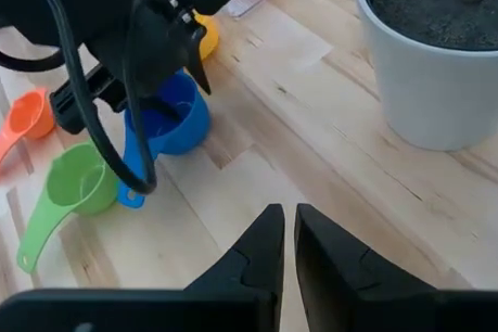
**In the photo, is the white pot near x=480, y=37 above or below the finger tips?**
Above.

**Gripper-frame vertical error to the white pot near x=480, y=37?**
2.0 inches up.

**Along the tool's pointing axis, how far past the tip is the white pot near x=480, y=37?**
4.5 inches.

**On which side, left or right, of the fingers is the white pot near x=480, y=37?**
Right.

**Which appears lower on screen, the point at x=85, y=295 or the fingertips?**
The point at x=85, y=295.

